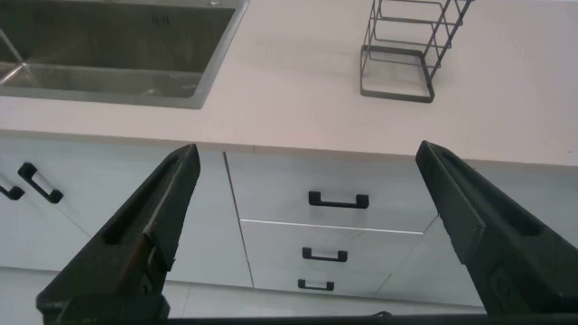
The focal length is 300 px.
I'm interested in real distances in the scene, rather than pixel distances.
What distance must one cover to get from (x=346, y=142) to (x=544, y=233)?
13.67 inches

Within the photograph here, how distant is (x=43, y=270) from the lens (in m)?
1.10

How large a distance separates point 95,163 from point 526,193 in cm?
72.0

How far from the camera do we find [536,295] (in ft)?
0.22

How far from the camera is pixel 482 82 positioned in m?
0.53

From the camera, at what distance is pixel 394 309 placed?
101.8 centimetres

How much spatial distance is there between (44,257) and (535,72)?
4.518 ft

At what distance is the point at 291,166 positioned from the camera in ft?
1.51

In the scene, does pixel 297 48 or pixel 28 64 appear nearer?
pixel 297 48

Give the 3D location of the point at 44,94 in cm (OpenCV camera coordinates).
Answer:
(-39.8, -11.9, 48.1)

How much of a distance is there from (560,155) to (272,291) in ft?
3.00

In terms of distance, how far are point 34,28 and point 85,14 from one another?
169 mm

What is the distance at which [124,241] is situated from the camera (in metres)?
0.08

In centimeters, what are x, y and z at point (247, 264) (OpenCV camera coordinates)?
(-11.1, 27.3, 82.3)

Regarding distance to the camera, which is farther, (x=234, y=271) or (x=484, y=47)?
(x=234, y=271)

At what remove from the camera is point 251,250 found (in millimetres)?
741

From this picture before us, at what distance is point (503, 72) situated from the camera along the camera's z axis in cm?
56.0

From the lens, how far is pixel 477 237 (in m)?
0.09

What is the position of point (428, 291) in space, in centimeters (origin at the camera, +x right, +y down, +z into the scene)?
(43.3, 38.1, 89.1)

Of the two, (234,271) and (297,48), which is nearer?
(297,48)

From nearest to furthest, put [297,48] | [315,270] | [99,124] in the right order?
[99,124] < [297,48] < [315,270]

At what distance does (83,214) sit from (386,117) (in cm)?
65.9

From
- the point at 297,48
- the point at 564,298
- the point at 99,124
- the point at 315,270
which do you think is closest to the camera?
the point at 564,298
